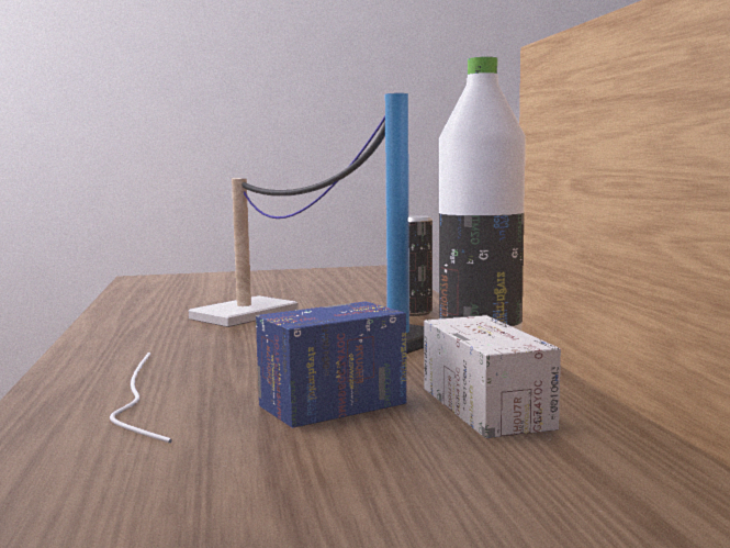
What's the distance from my viewpoint to pixel (280, 515) in centimeters? 45.1
What's the distance from my viewpoint to the box @ (330, 361) in centimeters? 61.1
I'd like the distance from the camera to the bottle @ (482, 203). Give it in centimeters. 74.6
What's the z-distance of pixel (416, 227) from the camera in centimeters? 100.5
Find the depth of pixel (444, 132). Give it in centimeters. 76.9
Between the box @ (330, 361) and pixel (554, 340), how far is it in centimeters? 90.9
